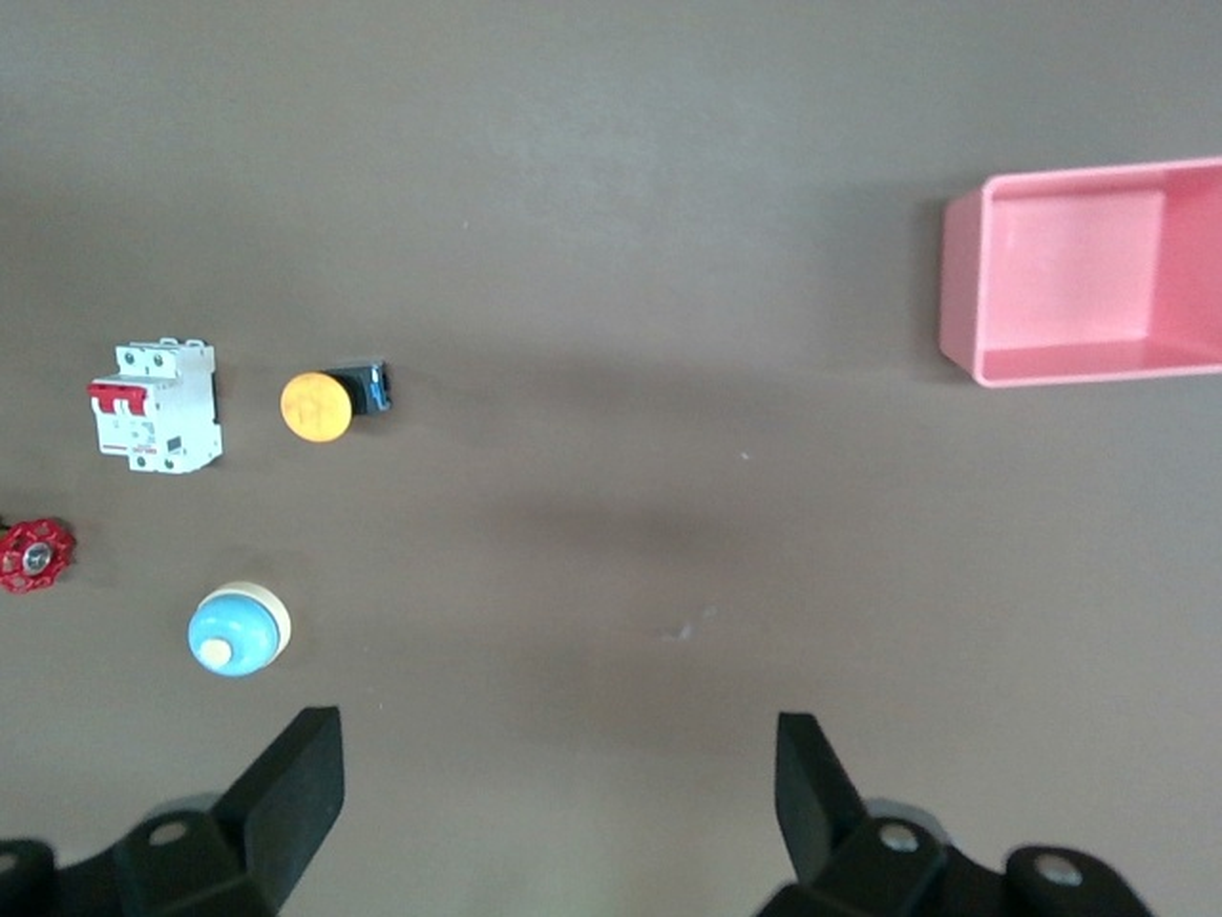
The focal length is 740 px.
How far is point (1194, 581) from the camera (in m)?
0.502
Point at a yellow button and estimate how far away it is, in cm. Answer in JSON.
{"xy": [316, 405], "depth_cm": 40.8}
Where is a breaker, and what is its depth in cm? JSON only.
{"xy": [155, 409], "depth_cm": 42.4}
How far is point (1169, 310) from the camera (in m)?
0.438
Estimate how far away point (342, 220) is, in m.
0.453
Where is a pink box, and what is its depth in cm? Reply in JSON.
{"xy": [1083, 272], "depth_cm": 44.8}
